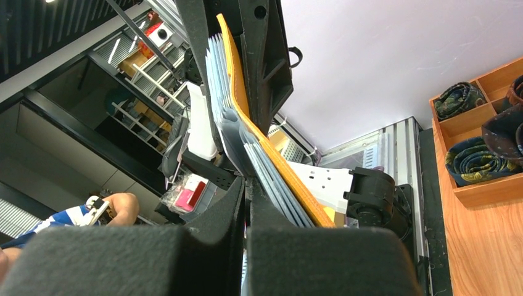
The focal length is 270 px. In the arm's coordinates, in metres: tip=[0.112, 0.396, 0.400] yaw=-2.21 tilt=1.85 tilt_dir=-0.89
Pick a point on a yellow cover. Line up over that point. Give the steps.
Yellow cover: at (271, 154)
Where the gripper would land: below the picture
Error right in the picture ≈ 0.032 m
Error up in the picture ≈ -0.031 m (measured in the arm's xy plane; from this camera angle, the point appears above the landing spot)
Picture right, in the arm's axes = (cos(yaw), sin(yaw)) = (cos(-2.21), sin(-2.21)) = (-0.597, -0.803)
Picture up, in the arm's axes = (-sin(yaw), cos(yaw)) = (0.803, -0.597)
Move = error right · picture right + error up · picture up = 0.032 · (-0.597, -0.803) + (-0.031) · (0.803, -0.597) = (-0.044, -0.007) m
Target = tip + move = (0.112, 0.396) + (-0.044, -0.007) = (0.068, 0.389) m
Distance to move = √((-0.044)² + (-0.007)²) = 0.045 m
Lined up to begin with (within 0.02 m)? 0.045 ≥ 0.02, so no
